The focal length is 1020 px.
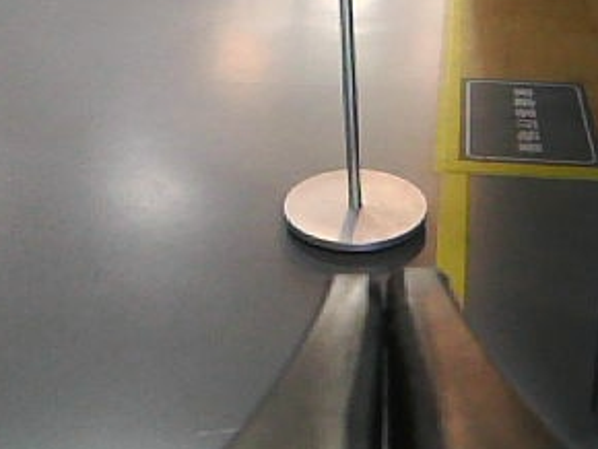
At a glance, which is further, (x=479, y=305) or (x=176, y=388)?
(x=479, y=305)

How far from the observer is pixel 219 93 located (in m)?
2.487

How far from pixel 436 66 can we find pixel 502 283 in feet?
3.263

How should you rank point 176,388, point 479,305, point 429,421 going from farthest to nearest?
point 479,305 > point 176,388 > point 429,421

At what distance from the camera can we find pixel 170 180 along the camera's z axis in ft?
6.935

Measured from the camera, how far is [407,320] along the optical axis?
0.355 ft

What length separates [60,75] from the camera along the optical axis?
2.610m

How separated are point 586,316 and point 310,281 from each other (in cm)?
47.4

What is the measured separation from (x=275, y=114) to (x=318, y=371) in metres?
2.311

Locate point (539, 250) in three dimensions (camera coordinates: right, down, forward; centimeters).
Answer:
(43.9, 4.8, 186.0)

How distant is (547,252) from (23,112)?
1.257 meters

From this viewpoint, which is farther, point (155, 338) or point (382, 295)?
point (155, 338)

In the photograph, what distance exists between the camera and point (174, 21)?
295.6cm

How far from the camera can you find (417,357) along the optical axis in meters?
0.101

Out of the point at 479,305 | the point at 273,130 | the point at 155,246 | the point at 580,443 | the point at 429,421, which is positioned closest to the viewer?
the point at 429,421

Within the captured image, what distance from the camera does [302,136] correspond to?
7.462 feet

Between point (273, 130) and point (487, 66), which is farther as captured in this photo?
point (487, 66)

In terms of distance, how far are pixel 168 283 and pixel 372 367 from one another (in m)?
1.714

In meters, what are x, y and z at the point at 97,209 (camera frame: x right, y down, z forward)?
(-0.387, -0.033, 2.028)

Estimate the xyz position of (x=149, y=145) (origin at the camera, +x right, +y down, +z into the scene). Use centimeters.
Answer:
(-32.5, -17.4, 225.0)

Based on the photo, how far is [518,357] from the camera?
5.252 ft

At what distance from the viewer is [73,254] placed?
1.891 metres

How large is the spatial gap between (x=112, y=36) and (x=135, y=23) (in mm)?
118
